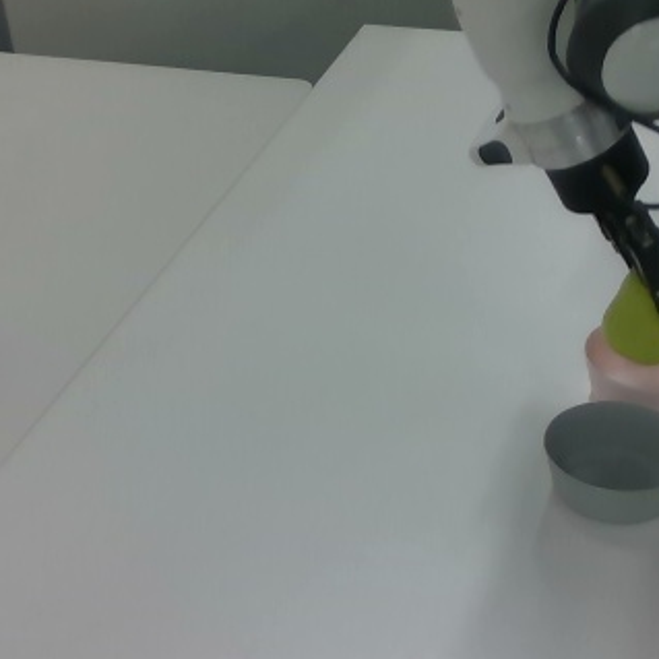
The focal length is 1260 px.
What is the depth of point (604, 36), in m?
0.81
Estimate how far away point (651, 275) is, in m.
1.00
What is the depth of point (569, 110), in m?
0.93
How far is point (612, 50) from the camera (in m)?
0.81
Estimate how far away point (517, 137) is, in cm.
97.6
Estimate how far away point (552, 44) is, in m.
0.90
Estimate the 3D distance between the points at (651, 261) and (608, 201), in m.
0.06
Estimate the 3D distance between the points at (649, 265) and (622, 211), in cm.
4.7
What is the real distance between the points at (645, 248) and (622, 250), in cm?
4.6
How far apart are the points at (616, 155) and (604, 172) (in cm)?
1.6
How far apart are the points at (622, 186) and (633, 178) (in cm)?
1.1
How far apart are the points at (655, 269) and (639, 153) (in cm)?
9.2
